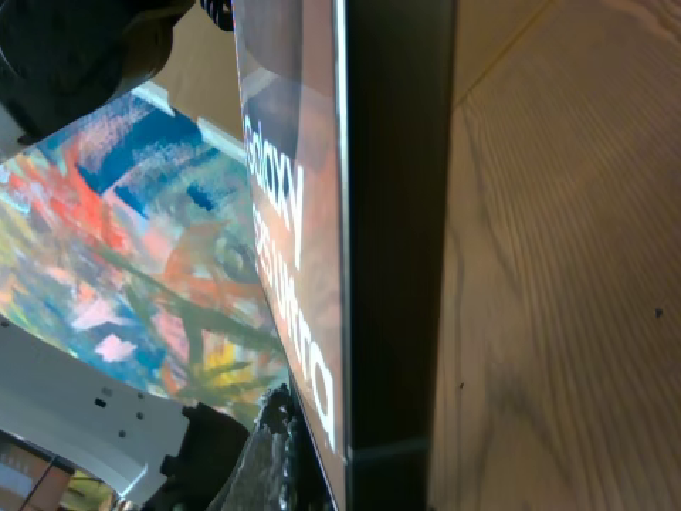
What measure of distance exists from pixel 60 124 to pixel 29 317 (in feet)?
4.301

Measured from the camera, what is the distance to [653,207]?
31.0 cm

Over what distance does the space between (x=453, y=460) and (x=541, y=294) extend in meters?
0.137

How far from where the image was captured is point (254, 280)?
1.039 m

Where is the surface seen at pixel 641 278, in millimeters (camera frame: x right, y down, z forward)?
(178, 14, 288)

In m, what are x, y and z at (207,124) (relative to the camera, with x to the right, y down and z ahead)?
(-0.244, -0.241, 0.823)

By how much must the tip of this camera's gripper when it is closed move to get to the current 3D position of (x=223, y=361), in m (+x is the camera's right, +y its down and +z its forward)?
(-0.312, 0.254, 1.138)

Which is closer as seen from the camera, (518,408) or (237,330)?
(518,408)

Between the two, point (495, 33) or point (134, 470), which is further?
point (495, 33)

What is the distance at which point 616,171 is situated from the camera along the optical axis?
357 millimetres

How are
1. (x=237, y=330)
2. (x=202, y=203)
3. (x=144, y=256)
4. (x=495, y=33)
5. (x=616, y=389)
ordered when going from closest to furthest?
(x=616, y=389)
(x=495, y=33)
(x=202, y=203)
(x=144, y=256)
(x=237, y=330)

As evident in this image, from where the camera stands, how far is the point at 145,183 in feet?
2.999

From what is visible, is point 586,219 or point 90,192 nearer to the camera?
point 586,219

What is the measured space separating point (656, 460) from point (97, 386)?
33.7 cm

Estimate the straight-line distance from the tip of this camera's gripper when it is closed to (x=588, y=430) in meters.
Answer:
0.231

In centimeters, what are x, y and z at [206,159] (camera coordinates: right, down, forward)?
(-25.9, -18.4, 86.6)

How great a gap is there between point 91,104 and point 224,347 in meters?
1.082

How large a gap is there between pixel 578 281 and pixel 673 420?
0.377 feet

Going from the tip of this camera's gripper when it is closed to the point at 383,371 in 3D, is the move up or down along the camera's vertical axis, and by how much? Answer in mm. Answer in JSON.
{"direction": "up", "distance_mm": 21}

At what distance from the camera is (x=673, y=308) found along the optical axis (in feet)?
0.863

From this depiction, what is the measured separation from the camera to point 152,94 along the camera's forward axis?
0.801 meters

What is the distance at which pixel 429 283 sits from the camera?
5.2 cm

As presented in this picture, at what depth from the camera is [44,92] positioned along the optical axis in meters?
0.172

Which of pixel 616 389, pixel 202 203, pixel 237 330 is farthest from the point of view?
pixel 237 330

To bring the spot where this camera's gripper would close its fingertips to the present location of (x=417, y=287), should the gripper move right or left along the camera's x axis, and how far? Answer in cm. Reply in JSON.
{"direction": "right", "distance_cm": 1.7}

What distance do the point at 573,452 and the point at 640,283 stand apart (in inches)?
4.20

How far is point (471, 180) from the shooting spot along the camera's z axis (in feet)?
1.826
